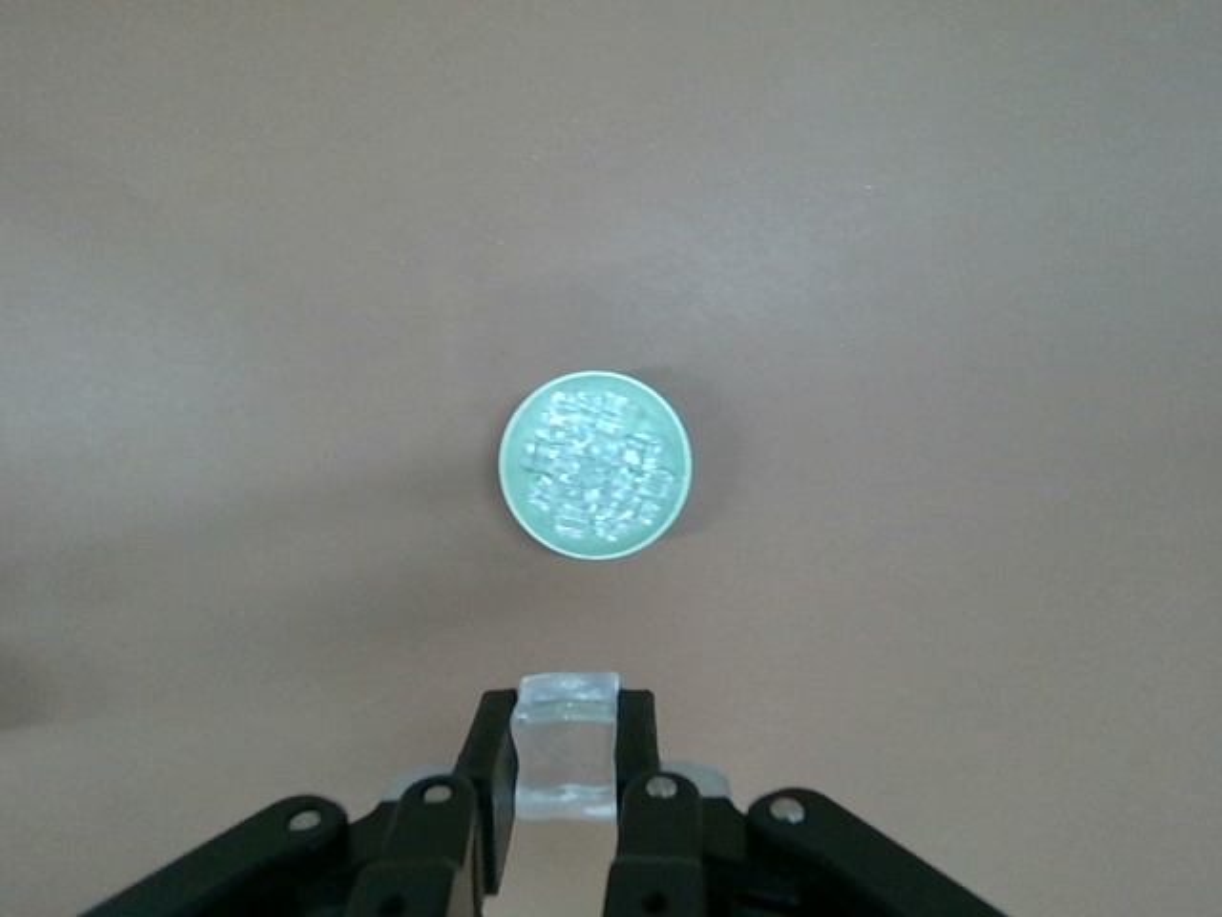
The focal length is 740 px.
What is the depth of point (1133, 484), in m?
0.570
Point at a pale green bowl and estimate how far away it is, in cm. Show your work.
Position in the image: (594, 465)
Edges: (499, 465), (692, 465)
Apparent span = 692 - 499 = 193 px
Physical span ≈ 13.9 cm
Depth = focal length × physical span / apparent span = 740 × 13.9 / 193 = 53.3 cm
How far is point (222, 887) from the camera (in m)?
0.094
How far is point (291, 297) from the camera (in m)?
0.556
